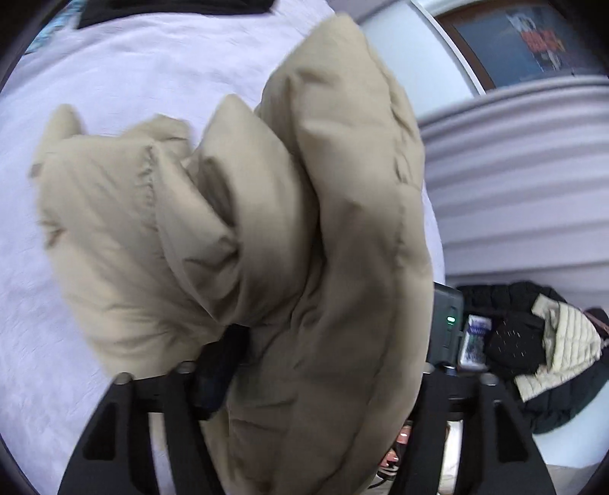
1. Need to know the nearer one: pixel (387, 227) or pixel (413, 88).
pixel (387, 227)
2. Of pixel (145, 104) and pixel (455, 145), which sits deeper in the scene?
pixel (455, 145)
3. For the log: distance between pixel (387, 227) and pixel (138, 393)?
~4.0 inches
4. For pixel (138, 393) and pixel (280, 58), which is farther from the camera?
pixel (280, 58)
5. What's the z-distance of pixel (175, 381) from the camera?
~2.6 inches
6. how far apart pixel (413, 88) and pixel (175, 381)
~53.5 inches
